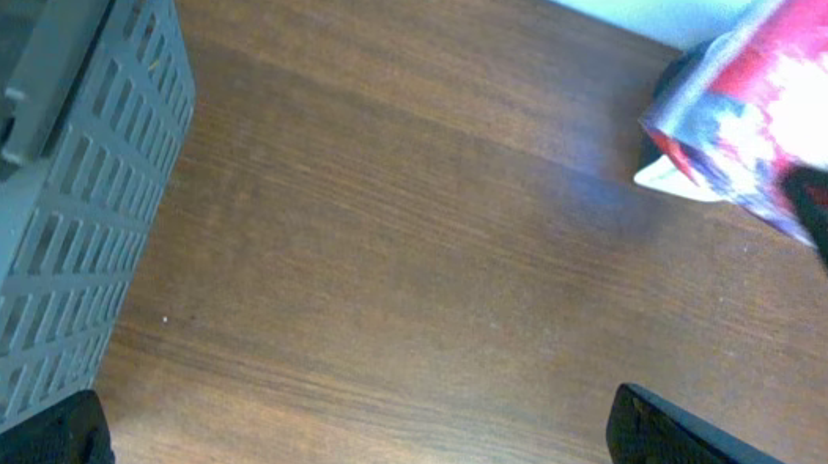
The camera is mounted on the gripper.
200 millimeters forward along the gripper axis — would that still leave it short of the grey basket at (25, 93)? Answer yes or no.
No
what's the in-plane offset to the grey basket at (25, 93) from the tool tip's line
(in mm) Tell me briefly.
Move the gripper 111 millimeters left and 41 millimeters up.
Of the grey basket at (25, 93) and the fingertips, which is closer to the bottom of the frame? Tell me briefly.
The fingertips are nearer the bottom of the frame than the grey basket at (25, 93).
